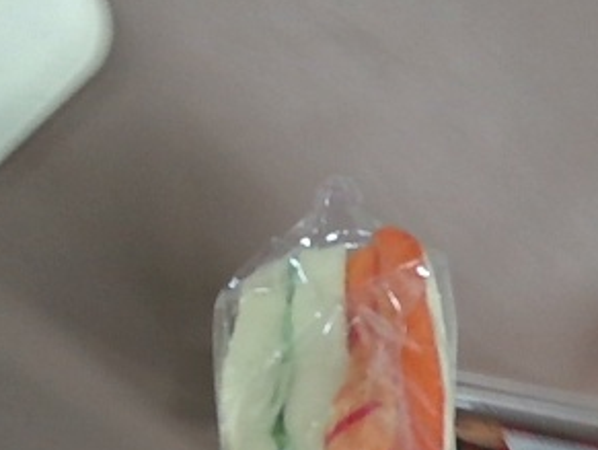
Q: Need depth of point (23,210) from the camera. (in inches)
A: 17.8 inches
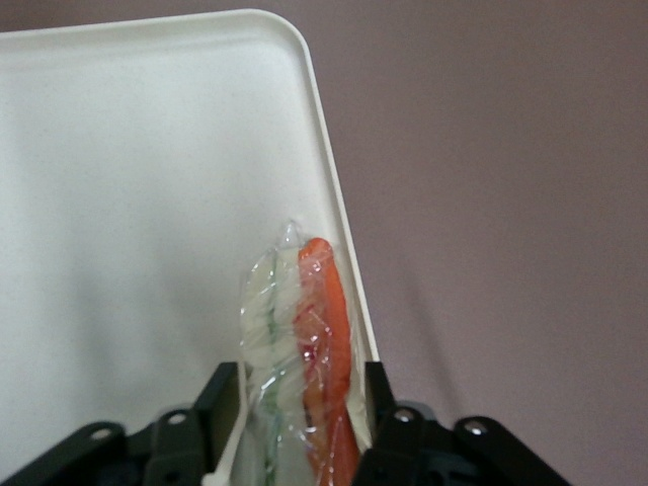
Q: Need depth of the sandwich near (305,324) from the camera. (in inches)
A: 7.1 inches
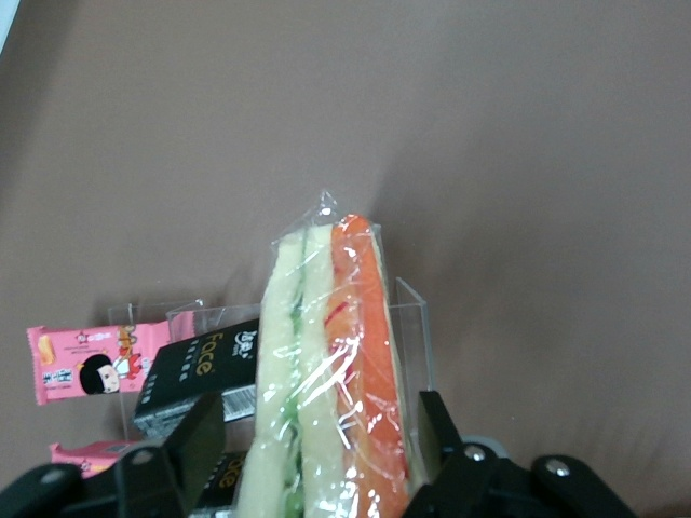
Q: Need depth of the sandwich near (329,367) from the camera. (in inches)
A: 5.5 inches
